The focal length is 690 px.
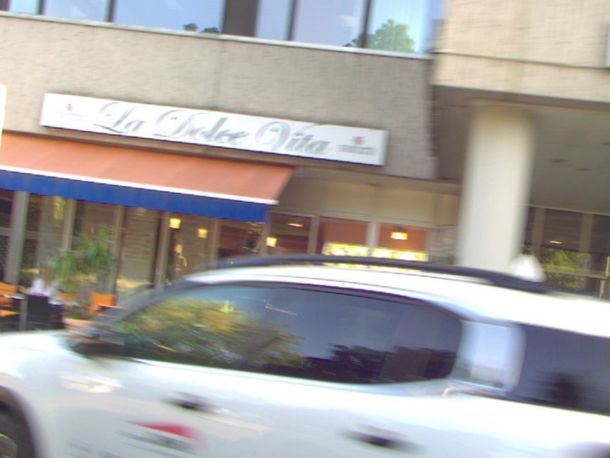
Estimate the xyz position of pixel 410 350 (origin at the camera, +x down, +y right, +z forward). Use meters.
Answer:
(0.46, 0.41, 2.66)

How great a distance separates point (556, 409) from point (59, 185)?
10781 millimetres

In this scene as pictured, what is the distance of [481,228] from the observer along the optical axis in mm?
7252

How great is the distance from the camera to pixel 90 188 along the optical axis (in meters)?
11.7

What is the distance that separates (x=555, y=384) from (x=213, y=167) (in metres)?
10.4

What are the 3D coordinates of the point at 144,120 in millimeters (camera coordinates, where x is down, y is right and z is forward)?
(-1750, -2721, 12653)

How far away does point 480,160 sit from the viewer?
736 centimetres

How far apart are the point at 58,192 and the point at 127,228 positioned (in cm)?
240

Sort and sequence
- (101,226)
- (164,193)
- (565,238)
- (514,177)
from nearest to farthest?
(514,177) < (164,193) < (101,226) < (565,238)

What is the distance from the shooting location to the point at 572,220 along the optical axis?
43.4 ft

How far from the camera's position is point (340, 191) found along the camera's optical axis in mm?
13285

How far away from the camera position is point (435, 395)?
8.27 feet

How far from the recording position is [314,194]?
1337 cm

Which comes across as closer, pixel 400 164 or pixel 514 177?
pixel 514 177

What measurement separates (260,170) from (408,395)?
996 cm

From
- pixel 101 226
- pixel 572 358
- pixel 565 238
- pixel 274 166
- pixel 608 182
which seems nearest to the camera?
pixel 572 358

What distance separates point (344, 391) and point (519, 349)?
701mm

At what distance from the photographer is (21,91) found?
1330 cm

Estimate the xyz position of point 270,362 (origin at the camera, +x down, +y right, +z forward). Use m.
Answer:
(0.55, -0.15, 2.98)

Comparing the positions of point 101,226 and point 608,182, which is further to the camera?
point 101,226

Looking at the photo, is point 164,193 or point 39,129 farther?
point 39,129

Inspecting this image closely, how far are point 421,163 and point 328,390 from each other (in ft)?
30.7

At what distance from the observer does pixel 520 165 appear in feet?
23.9
